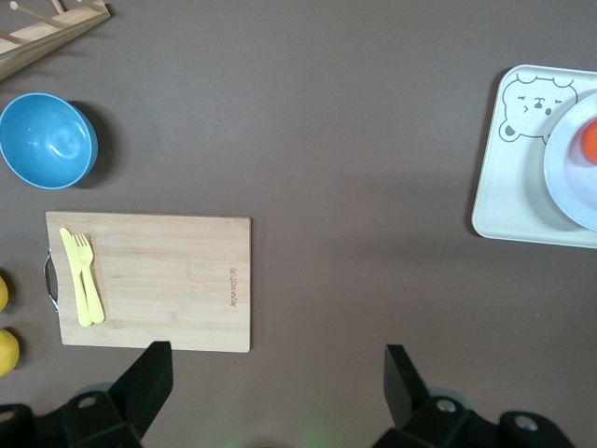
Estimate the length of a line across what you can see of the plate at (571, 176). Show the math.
Physical size ≈ 17.1 cm
Opposite edges: (570, 108), (570, 217)
Size in pixels = 217 − 108 = 109 px
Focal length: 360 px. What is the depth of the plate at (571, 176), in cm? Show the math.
Distance = focal length × physical size / size in pixels = 360 × 17.1 / 109 = 56.5 cm
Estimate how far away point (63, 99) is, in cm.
55.2
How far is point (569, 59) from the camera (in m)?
0.54
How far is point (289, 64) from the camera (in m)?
0.54
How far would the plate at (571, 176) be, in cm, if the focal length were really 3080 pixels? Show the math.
Distance = focal length × physical size / size in pixels = 3080 × 17.1 / 109 = 483.2 cm
